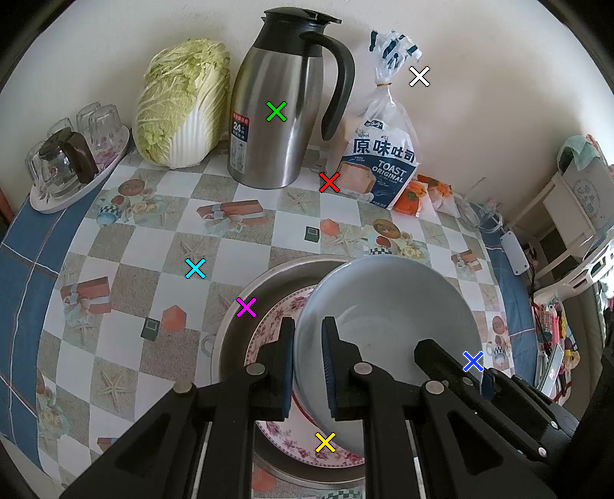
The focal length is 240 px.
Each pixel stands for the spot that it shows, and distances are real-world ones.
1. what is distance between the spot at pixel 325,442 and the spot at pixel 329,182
About 364 mm
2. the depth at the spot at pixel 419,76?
About 294 mm
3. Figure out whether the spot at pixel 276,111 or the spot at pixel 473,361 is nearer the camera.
The spot at pixel 473,361
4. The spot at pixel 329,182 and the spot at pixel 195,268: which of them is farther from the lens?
The spot at pixel 329,182
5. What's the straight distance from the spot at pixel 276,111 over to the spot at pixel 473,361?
About 324 mm
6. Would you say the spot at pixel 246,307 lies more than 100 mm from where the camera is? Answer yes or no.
Yes
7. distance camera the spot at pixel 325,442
About 169 mm
